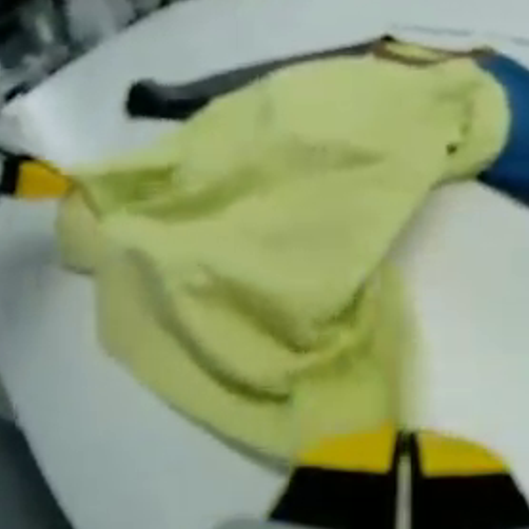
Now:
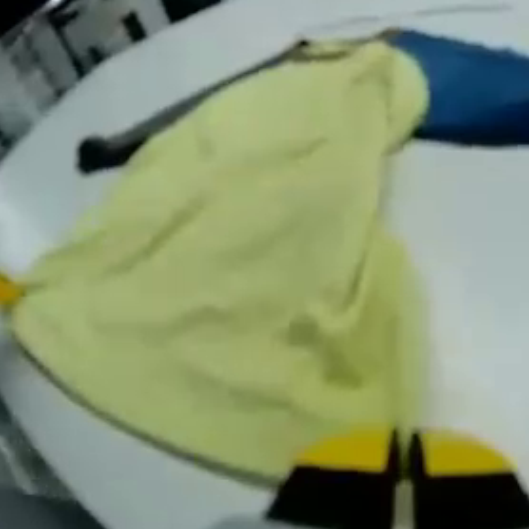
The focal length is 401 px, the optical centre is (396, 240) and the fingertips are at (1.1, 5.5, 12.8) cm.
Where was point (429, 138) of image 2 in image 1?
[491, 184]
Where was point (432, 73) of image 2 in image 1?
[517, 114]
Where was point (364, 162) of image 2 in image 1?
[414, 186]
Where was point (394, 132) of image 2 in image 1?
[457, 165]
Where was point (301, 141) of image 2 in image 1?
[359, 144]
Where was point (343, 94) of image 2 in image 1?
[418, 107]
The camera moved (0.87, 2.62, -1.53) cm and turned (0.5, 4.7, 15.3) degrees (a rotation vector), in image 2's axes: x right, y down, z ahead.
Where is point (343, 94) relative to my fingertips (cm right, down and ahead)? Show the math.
Same point in image 1: (418, 107)
Lens distortion: too large to triangulate
Estimated depth ≈ 29.0 cm
Right of the camera ≈ -4.0 cm
Down from the camera ≈ -11.2 cm
Offset = (right, down, depth) − fingertips = (-4.0, -11.2, 29.0) − (1.1, 5.5, 12.8) = (-5.1, -16.7, 16.2) cm
Between the fingers? no
